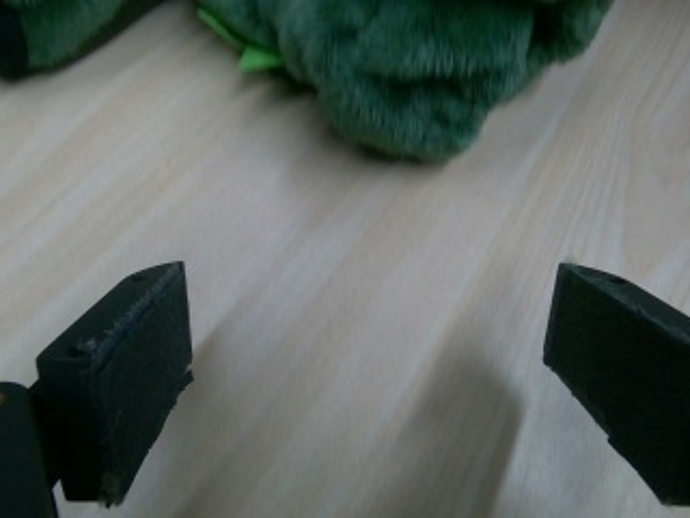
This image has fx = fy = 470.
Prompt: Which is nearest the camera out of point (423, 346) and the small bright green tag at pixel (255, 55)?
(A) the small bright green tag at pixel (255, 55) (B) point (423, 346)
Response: (B)

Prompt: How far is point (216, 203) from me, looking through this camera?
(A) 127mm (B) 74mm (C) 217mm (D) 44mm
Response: (A)

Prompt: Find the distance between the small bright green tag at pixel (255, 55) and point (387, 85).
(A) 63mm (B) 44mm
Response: (B)

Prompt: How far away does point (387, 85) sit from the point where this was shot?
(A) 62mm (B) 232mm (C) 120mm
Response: (C)

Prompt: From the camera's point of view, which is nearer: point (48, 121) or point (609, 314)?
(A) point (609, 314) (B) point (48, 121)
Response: (A)

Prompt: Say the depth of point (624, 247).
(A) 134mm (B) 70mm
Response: (A)

